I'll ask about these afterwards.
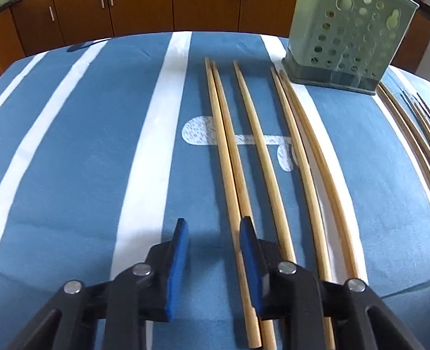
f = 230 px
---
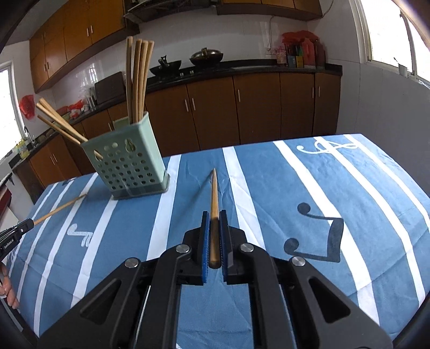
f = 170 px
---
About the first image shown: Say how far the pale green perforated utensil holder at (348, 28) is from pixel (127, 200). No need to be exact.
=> The distance is about 0.25m.
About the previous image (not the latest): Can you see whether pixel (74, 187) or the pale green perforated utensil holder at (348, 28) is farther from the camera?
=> The pale green perforated utensil holder at (348, 28), I'd say.
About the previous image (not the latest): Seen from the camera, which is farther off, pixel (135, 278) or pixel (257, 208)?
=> Pixel (257, 208), I'd say.
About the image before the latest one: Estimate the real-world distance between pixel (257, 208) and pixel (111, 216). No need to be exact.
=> Close to 0.09m.
